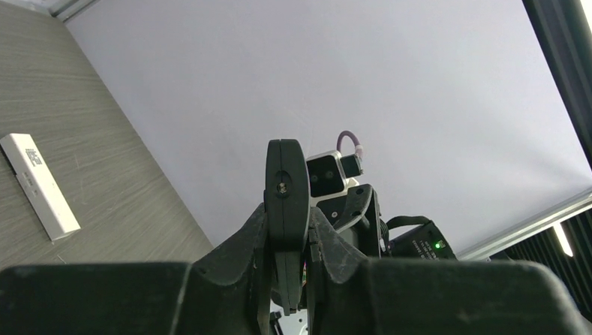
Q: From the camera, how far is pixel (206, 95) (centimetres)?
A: around 78 cm
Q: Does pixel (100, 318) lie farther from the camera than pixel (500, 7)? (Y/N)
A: N
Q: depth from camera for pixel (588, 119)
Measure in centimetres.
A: around 215 cm
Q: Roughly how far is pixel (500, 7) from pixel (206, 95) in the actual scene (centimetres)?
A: around 71 cm
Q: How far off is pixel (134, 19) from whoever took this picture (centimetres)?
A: around 74 cm
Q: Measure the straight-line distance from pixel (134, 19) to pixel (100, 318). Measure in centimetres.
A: around 87 cm
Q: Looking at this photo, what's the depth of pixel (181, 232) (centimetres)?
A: around 73 cm
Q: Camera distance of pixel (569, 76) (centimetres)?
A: around 209 cm
